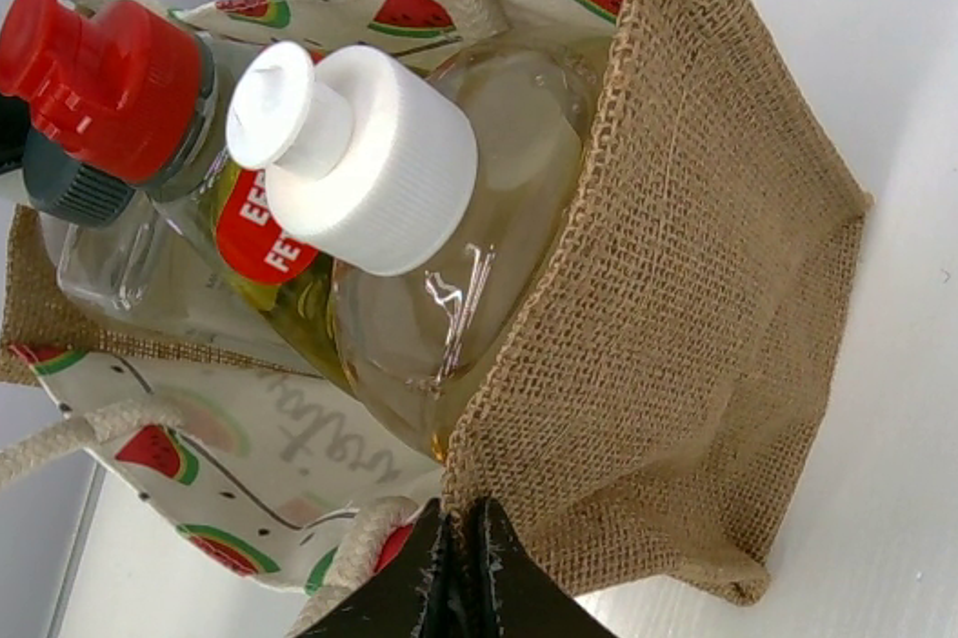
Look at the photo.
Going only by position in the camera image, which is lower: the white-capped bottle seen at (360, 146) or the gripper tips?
the gripper tips

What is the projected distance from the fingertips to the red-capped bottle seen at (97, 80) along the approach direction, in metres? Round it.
0.04 m

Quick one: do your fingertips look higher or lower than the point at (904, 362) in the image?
lower

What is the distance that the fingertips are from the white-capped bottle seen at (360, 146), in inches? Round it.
3 in

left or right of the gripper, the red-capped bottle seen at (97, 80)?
left

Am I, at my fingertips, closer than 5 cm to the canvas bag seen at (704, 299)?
no

